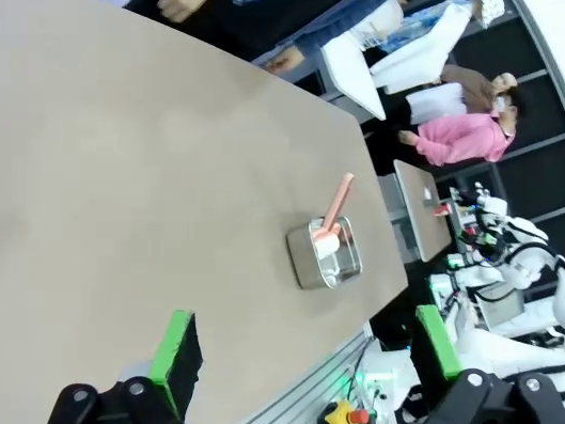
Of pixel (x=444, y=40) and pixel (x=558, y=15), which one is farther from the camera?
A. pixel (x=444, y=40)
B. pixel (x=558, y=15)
B. pixel (x=558, y=15)
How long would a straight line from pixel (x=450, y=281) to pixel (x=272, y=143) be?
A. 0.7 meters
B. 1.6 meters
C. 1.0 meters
B. 1.6 meters
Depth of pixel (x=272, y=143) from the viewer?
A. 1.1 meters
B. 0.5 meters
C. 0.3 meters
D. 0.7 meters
D. 0.7 meters
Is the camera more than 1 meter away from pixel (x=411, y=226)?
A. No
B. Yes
B. Yes
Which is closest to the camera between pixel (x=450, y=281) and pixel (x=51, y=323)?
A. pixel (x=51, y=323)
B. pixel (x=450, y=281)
A. pixel (x=51, y=323)
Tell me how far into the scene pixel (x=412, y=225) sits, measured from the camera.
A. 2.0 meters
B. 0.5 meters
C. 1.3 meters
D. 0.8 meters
A. 2.0 meters
